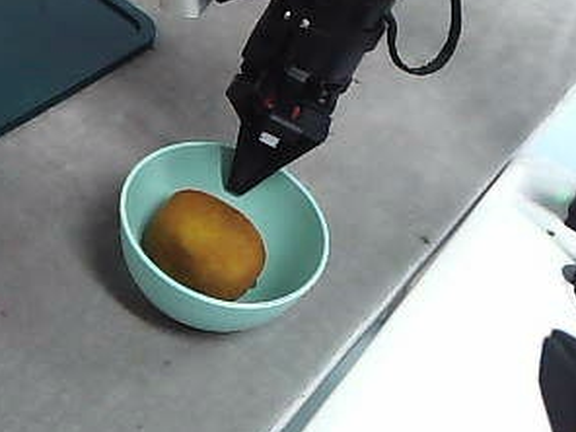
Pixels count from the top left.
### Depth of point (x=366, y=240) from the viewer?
58.6 cm

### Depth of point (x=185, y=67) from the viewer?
65.3 cm

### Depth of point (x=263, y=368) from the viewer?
49.8 cm

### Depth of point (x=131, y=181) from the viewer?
49.8 cm

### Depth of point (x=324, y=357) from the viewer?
51.5 cm

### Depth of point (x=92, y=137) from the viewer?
57.8 cm

